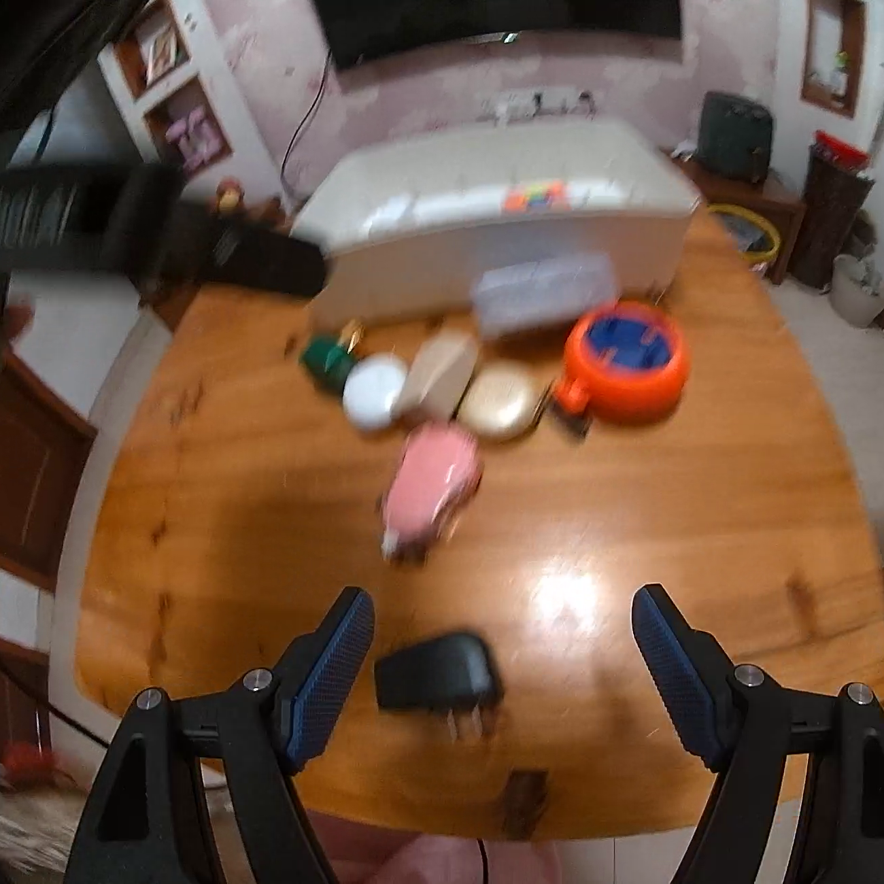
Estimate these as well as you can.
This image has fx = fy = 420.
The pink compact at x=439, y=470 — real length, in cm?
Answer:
7.8 centimetres
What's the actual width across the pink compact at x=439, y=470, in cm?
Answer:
3.9 centimetres
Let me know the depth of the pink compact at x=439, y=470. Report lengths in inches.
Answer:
8.9 inches
